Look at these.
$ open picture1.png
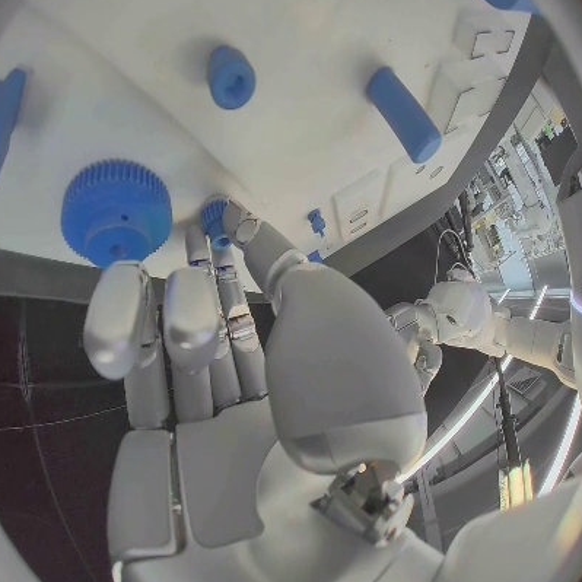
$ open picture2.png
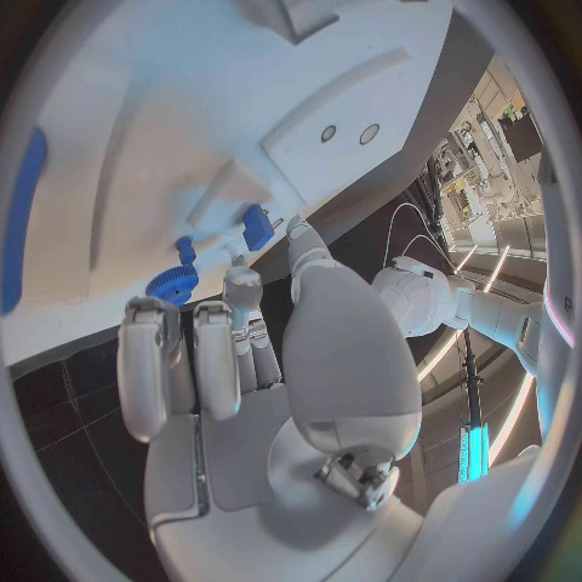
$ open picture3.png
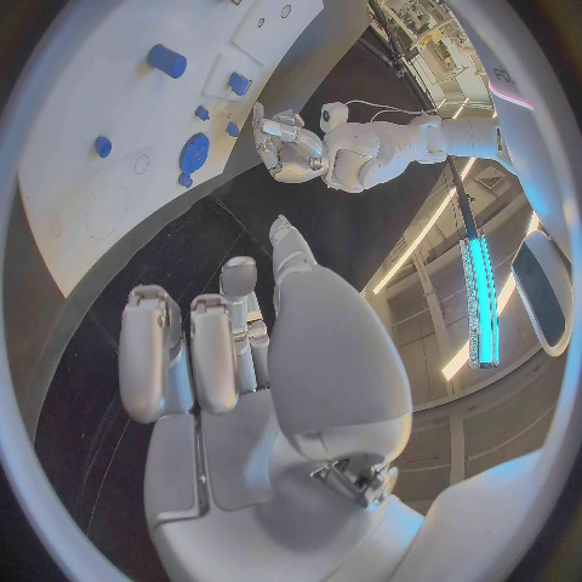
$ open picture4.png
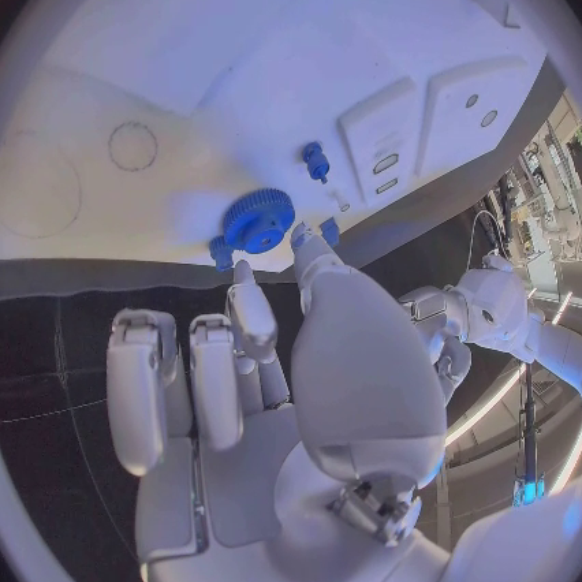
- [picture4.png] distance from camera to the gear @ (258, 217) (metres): 0.132
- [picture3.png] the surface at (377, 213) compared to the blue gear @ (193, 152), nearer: blue gear @ (193, 152)
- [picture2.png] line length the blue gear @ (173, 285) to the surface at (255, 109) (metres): 0.146
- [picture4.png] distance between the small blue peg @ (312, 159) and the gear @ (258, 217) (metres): 0.051
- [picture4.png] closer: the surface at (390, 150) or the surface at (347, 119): surface at (347, 119)
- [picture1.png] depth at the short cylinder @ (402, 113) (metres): 0.063
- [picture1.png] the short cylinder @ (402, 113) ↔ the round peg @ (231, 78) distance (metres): 0.069
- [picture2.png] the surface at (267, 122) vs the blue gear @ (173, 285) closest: surface at (267, 122)
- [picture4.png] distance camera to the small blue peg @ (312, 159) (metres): 0.104
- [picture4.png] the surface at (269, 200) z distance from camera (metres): 0.127
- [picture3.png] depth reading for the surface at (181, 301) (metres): 0.670
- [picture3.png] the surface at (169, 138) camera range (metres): 0.147
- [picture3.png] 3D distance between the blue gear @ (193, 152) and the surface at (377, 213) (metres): 1.245
